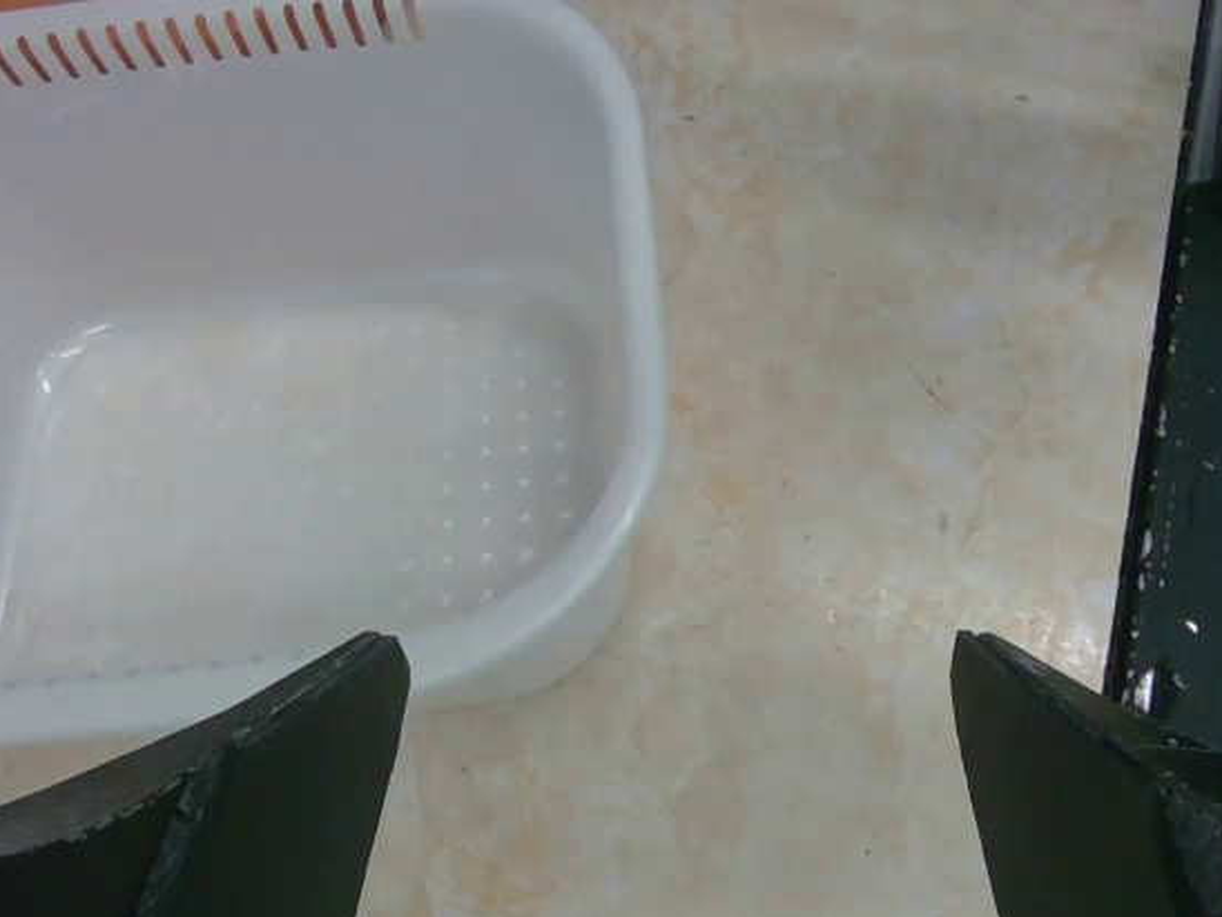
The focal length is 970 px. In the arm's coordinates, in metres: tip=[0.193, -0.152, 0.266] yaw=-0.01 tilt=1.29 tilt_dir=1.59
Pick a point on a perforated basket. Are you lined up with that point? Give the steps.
Perforated basket: pixel (188, 346)
Where the gripper would land if it went straight down: (739, 849)
Offset right in the image ≈ -0.274 m
Offset up in the image ≈ 0.245 m
Image right, in the arm's axes = (cos(yaw), sin(yaw)) = (cos(-0.01), sin(-0.01)) = (1.000, -0.010)
Image up, in the arm's axes = (-sin(yaw), cos(yaw)) = (0.010, 1.000)
Move = offset right × image right + offset up × image up = -0.274 × (1.000, -0.010) + 0.245 × (0.010, 1.000) = (-0.272, 0.248) m
Goal = tip + move = (0.193, -0.152) + (-0.272, 0.248) = (-0.079, 0.096) m
Length of the move = √((-0.272)² + 0.248²) = 0.368 m
Lined up (within 0.02 m)? 0.368 ≥ 0.02, so no
